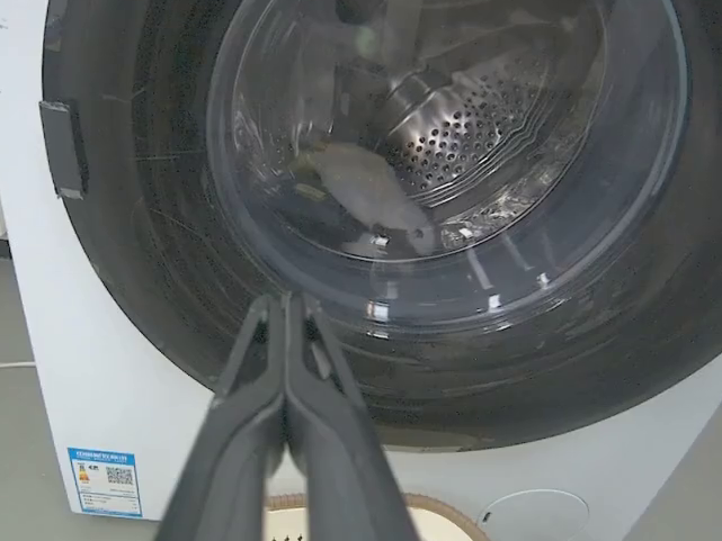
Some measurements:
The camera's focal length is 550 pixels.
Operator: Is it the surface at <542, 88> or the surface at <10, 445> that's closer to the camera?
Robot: The surface at <542, 88>.
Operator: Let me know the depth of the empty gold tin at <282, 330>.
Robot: Empty gold tin not found.
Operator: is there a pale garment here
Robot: Yes.
